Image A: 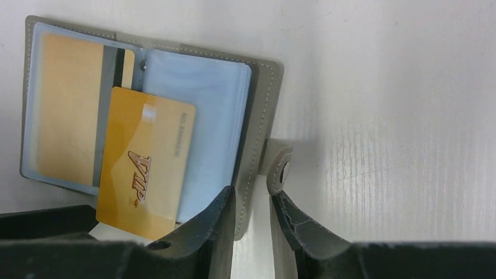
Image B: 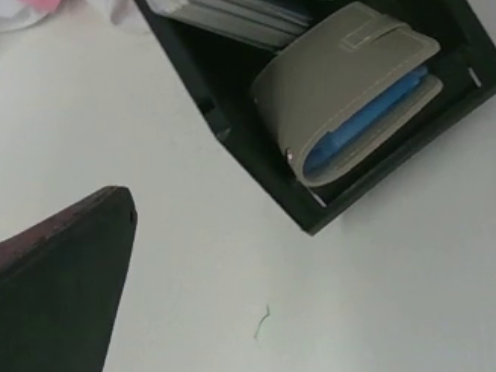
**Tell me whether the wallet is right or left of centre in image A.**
Left

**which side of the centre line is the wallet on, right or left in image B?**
Right

